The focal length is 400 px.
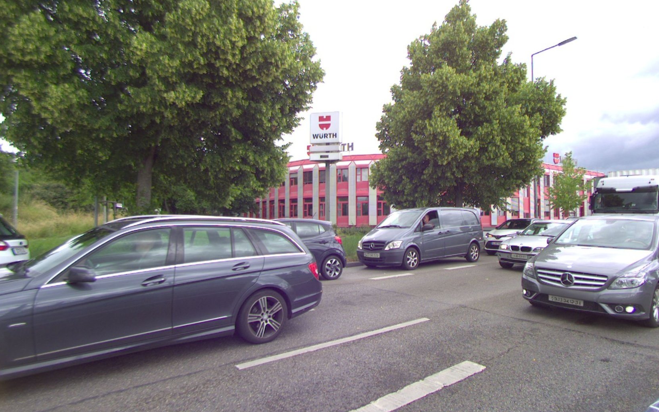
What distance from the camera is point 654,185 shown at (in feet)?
50.7

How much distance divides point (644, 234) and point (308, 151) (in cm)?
2218

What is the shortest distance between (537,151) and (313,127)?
14.7 meters

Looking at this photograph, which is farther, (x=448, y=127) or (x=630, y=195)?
(x=630, y=195)

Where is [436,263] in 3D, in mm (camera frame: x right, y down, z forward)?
(3424, 1762, 12468)

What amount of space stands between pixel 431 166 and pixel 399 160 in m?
2.20

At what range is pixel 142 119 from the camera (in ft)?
35.3

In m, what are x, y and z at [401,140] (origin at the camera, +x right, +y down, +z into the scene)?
(3.63, -3.18, 19.85)

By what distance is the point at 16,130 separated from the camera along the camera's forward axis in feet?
35.1

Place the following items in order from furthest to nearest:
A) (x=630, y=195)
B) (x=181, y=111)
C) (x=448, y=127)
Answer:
(x=630, y=195), (x=448, y=127), (x=181, y=111)

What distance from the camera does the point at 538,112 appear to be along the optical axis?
57.1 ft

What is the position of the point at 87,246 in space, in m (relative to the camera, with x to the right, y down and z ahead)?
(-2.89, 0.47, 4.84)

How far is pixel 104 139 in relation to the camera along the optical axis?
36.5 ft

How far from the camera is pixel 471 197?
22.2m

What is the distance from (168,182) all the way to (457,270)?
9560 mm

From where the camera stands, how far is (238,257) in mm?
4629

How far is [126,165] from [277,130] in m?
4.84

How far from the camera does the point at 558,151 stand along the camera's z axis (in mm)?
47873

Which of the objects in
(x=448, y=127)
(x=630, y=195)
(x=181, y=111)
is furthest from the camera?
(x=630, y=195)

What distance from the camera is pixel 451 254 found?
12.5 m

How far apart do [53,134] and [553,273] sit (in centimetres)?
1206

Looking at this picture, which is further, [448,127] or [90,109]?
[448,127]

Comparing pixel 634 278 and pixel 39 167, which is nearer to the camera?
pixel 634 278
